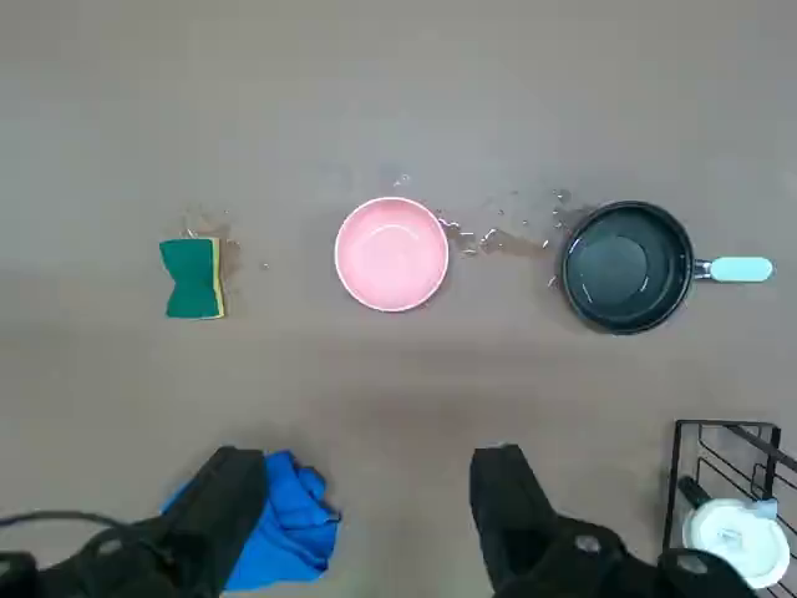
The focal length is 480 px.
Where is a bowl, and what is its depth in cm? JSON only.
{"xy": [390, 254], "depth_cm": 61.0}
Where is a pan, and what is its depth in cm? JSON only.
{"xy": [627, 267], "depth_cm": 61.6}
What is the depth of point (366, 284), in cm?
61.0
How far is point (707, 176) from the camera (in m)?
0.60
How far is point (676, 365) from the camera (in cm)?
63.3
